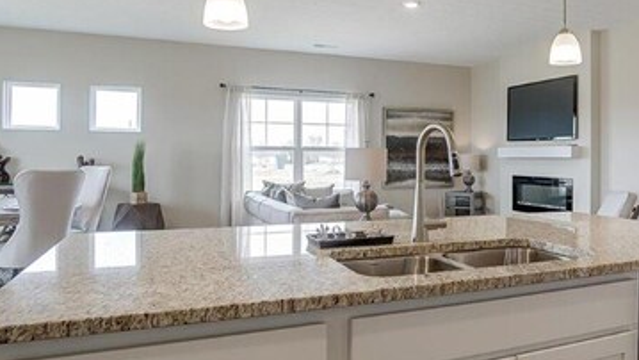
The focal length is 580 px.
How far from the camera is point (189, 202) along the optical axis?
744 centimetres

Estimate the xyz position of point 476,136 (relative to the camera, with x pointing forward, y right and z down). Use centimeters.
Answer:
(832, 230, -64)

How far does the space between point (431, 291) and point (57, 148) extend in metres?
6.66

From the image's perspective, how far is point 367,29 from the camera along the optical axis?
6.33 m

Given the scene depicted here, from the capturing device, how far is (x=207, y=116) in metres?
7.50

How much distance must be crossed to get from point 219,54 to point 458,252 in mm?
6087

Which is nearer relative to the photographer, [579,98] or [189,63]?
[579,98]

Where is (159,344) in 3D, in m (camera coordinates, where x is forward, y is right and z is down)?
(1.11, -0.29, 0.30)

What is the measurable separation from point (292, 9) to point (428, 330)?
15.8 feet

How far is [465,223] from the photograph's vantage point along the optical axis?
2441mm

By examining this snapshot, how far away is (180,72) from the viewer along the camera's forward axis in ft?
24.3

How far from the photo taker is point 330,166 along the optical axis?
26.2ft

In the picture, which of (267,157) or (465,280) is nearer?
(465,280)

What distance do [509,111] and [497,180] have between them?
3.48ft

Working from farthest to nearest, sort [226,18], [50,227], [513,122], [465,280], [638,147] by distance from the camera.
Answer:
1. [513,122]
2. [638,147]
3. [50,227]
4. [226,18]
5. [465,280]

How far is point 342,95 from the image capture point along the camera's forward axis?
25.9 feet

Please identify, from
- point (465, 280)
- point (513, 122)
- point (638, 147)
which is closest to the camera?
point (465, 280)

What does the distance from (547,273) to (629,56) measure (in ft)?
17.0

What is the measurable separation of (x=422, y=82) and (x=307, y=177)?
2.14 meters

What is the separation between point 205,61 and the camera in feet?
24.6

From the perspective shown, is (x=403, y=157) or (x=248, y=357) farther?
(x=403, y=157)

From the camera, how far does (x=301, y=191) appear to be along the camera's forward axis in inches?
277

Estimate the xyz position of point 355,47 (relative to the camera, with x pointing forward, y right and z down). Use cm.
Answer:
(732, 47, -162)
